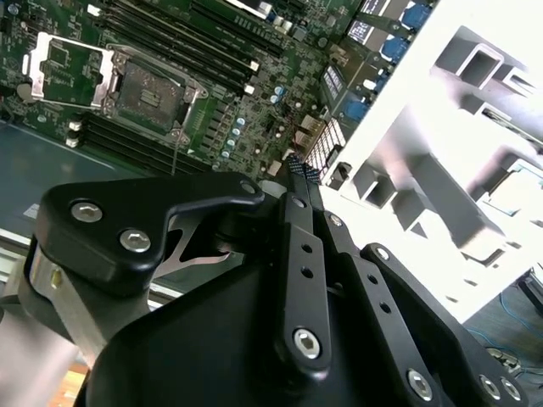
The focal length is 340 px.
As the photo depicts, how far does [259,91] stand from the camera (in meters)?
0.329

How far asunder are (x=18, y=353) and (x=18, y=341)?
0.043 feet

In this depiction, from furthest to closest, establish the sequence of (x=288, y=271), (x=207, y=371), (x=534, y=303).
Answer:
(x=534, y=303) → (x=288, y=271) → (x=207, y=371)

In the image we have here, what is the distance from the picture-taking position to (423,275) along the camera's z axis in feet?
1.572

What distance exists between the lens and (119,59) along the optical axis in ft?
1.036

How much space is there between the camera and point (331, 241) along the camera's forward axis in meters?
0.111

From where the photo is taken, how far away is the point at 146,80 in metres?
0.327

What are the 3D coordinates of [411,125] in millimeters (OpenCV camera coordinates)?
(151, -83, 360)

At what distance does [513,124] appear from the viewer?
34.9cm

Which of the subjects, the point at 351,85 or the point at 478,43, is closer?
the point at 351,85

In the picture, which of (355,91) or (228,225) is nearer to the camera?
(228,225)

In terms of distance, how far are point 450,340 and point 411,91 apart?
0.454 ft

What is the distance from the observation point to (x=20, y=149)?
32.9cm

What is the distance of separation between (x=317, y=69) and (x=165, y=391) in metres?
0.314

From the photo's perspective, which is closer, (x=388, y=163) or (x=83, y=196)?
(x=83, y=196)

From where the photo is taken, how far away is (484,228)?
0.257 meters

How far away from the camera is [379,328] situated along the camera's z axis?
0.247 feet

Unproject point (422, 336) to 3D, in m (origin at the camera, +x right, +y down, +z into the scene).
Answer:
(0.043, 0.038, 0.094)

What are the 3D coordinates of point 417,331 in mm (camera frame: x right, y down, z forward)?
(42, 37, 96)

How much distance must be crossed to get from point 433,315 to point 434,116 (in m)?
0.313

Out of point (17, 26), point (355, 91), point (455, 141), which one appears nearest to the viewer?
point (355, 91)

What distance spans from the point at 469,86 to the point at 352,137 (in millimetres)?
220

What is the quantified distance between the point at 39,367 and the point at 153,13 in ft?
1.307
